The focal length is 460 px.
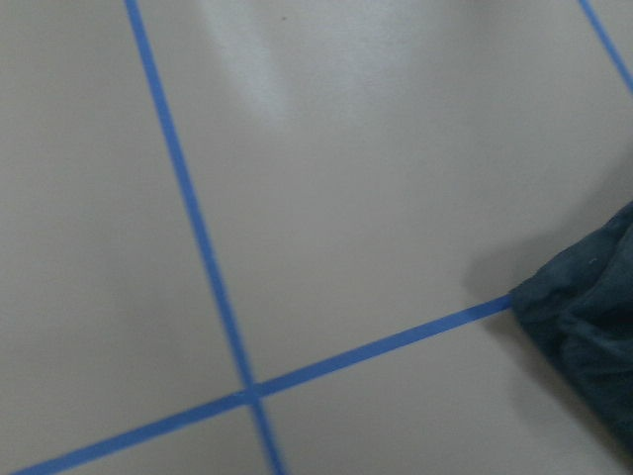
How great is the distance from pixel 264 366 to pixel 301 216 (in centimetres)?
11.4

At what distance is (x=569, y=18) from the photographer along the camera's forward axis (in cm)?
41.6

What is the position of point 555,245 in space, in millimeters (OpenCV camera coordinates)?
(187, 4, 361)

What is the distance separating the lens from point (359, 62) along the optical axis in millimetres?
389

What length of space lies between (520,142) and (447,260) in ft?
0.402

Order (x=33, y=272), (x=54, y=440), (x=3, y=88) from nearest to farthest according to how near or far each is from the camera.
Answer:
(x=54, y=440) < (x=33, y=272) < (x=3, y=88)

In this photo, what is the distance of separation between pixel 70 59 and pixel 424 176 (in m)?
0.302

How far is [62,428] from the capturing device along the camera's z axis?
307 mm

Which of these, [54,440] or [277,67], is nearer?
[54,440]

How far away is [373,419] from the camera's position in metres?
0.320

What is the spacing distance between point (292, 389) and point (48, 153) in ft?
0.840

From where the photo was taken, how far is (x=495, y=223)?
0.362 meters

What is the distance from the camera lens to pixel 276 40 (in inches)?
15.33

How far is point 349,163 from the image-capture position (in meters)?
0.365

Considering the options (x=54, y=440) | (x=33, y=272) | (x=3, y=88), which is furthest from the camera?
(x=3, y=88)

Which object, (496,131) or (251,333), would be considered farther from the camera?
(496,131)

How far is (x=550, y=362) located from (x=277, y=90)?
29.6 cm

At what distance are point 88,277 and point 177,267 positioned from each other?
6.3 centimetres

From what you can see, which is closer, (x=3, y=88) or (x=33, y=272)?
(x=33, y=272)

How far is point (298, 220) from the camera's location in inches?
13.83

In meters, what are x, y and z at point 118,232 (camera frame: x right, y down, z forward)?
(-0.147, -0.006, 0.341)

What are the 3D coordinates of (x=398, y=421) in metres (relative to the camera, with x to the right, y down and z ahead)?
(0.057, 0.126, 0.321)

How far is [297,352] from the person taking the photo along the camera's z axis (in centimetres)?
32.8
